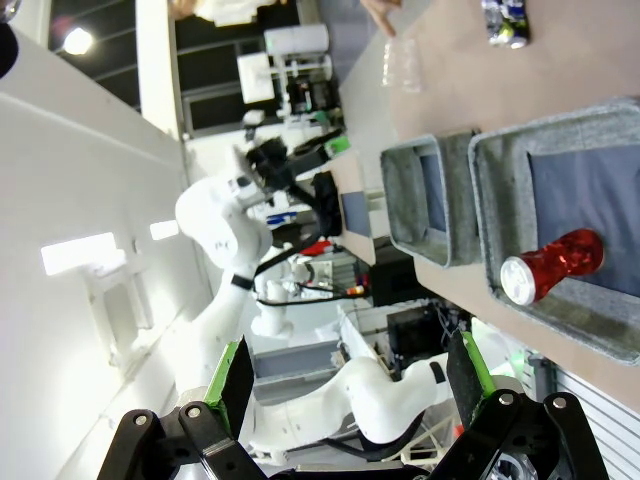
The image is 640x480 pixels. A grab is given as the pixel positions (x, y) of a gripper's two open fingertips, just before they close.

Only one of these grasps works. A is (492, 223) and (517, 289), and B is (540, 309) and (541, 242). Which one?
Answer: B

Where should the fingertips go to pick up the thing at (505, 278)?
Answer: [[529, 241], [544, 308]]

